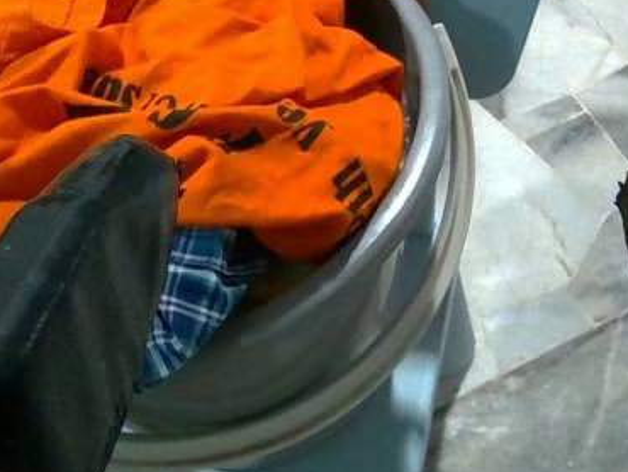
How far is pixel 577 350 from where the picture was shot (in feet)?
2.849

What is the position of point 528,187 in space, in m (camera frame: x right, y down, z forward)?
(0.319, -0.071, 1.002)

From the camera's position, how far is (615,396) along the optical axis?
83.3 centimetres

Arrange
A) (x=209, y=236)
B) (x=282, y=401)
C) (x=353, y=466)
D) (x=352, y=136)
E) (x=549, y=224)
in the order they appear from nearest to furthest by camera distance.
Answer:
1. (x=209, y=236)
2. (x=352, y=136)
3. (x=282, y=401)
4. (x=353, y=466)
5. (x=549, y=224)

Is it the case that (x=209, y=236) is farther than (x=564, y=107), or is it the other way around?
(x=564, y=107)

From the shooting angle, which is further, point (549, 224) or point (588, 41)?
point (588, 41)

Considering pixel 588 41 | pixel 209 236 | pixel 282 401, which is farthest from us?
pixel 588 41

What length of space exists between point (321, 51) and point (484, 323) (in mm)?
646

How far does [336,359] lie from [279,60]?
16.7 cm

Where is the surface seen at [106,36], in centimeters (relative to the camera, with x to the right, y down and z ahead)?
(-9.6, -9.2, 31.3)

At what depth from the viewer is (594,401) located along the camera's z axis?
2.737ft

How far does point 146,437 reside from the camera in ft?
1.276

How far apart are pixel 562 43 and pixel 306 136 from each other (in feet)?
3.313

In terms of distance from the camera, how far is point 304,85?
308 millimetres

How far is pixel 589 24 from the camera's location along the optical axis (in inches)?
45.86

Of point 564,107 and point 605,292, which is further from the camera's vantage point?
point 564,107

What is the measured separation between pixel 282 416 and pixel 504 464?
51.0cm

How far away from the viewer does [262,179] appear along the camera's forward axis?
27.6 cm

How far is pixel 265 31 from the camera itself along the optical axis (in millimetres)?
330

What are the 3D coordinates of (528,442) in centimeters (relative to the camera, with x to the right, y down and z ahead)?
(25.3, 24.1, 82.3)

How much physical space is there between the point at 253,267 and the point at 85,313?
0.222 metres

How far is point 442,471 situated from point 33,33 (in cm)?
68.5

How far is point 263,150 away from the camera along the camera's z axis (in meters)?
0.282
